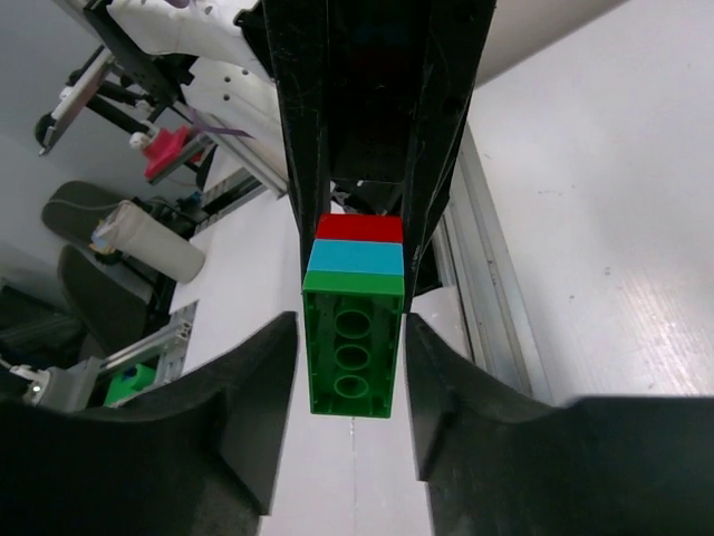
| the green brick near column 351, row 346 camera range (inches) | 5.9 |
